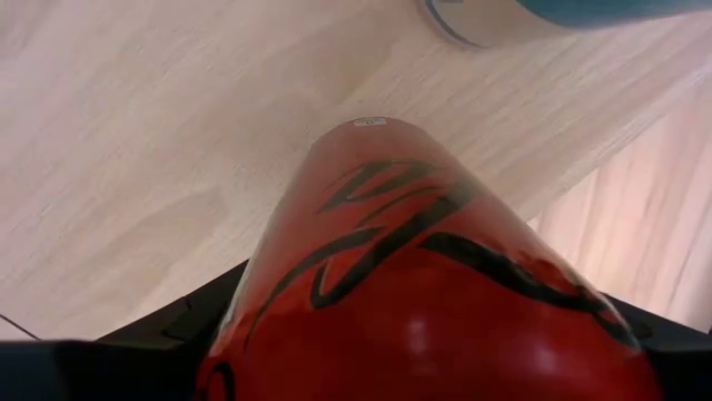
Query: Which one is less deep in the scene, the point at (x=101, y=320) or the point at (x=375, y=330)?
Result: I'd say the point at (x=375, y=330).
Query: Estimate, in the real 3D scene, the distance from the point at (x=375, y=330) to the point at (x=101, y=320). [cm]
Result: Just about 17.2 centimeters.
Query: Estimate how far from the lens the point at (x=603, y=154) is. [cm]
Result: I'd say 15.2 centimeters.
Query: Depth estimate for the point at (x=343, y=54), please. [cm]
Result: The camera is 13.6 centimeters from the point at (x=343, y=54).
